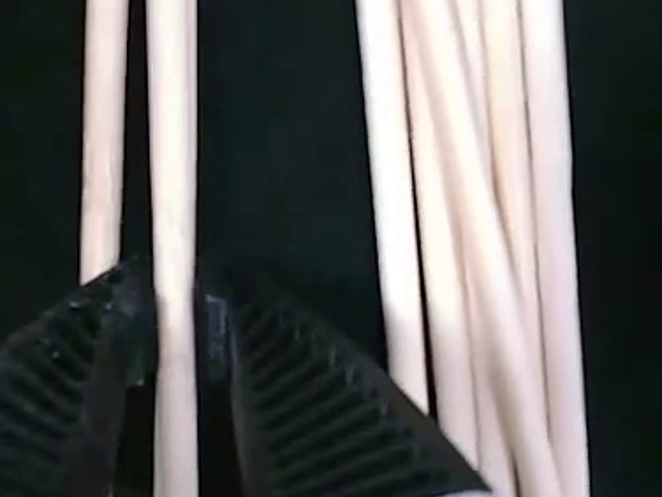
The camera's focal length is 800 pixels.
Find the depth of the point at x=71, y=27.
Options: 11.1 centimeters | 7.1 centimeters
11.1 centimeters
Find the distance between the point at x=465, y=436 and the point at x=23, y=154.
Options: 8.4 centimeters | 17.1 centimeters
8.4 centimeters
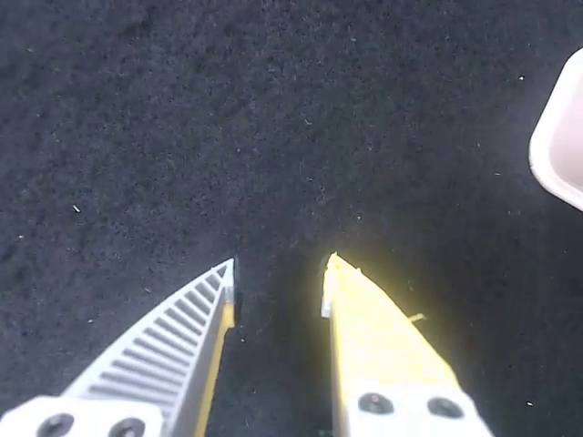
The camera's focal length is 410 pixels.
Find the depth of the point at x=28, y=33.
Options: 15.7 centimeters | 25.7 centimeters
15.7 centimeters
Find the distance between the point at x=28, y=33 and the point at x=463, y=154.
Options: 45.5 centimeters | 17.9 centimeters | 72.6 centimeters | 28.6 centimeters
17.9 centimeters
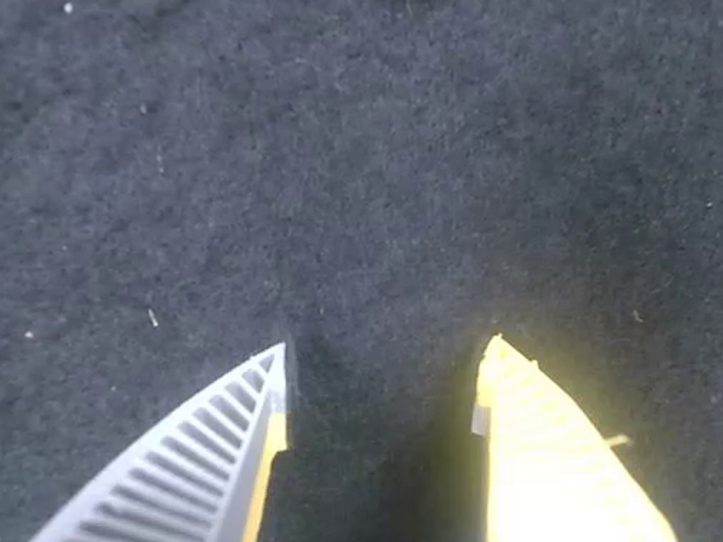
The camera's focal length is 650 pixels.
Find the depth of the point at x=383, y=288.
Options: 12.1 centimeters | 54.5 centimeters | 33.0 centimeters | 20.0 centimeters
12.1 centimeters
Find the distance between the point at x=456, y=425 and the point at x=87, y=461.
Options: 7.0 centimeters | 12.1 centimeters
7.0 centimeters
